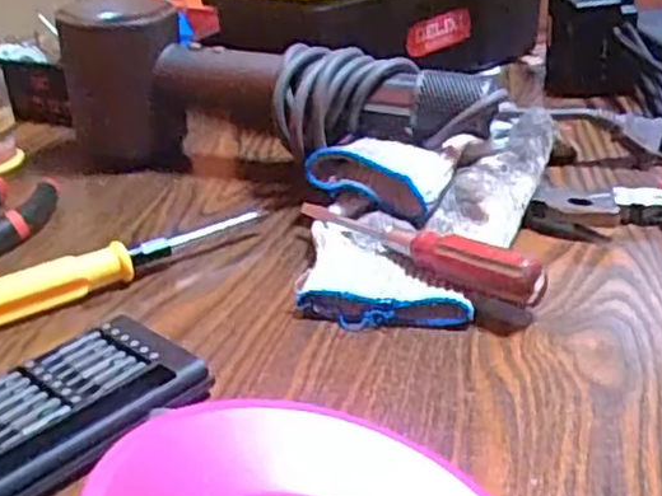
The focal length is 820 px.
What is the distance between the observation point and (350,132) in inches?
19.08

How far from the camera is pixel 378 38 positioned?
63.6 centimetres

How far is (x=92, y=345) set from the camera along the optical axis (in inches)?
13.28

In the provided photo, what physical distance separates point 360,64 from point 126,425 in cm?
25.0

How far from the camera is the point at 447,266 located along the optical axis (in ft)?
1.239

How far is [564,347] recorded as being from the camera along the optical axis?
34.7 centimetres

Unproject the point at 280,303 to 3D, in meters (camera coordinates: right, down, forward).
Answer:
(-0.024, 0.026, 0.388)

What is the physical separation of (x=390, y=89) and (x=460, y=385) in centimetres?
20.6

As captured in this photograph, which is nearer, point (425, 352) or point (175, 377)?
point (175, 377)

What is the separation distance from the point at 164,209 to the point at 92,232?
43 millimetres

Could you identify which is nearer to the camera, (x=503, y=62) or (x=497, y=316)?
(x=497, y=316)

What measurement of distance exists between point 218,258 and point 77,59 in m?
0.181

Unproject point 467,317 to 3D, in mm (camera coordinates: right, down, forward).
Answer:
(61, 31, 362)

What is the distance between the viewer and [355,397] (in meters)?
0.326

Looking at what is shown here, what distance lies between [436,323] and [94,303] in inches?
6.38

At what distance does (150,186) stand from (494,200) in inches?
8.39

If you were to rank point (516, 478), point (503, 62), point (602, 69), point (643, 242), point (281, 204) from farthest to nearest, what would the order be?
point (503, 62), point (602, 69), point (281, 204), point (643, 242), point (516, 478)

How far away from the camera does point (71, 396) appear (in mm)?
308

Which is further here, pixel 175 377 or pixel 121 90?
pixel 121 90

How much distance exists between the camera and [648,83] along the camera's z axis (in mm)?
556

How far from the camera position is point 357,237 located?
1.380 feet

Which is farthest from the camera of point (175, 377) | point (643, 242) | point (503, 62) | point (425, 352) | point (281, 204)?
point (503, 62)

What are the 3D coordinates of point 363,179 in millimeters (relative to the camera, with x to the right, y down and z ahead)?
(18, -37, 440)
